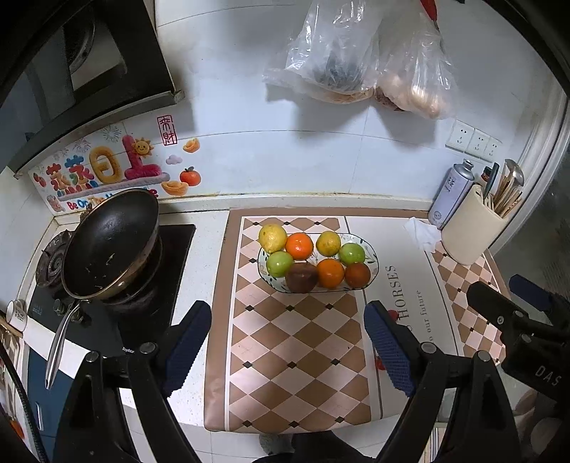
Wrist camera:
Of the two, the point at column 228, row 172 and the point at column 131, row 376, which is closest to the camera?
The point at column 131, row 376.
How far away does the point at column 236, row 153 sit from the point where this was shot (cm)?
Approx. 49.0 cm.
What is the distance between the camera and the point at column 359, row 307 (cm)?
Approx. 43.5 cm.
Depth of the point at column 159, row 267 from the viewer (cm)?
Approx. 47.6 cm.
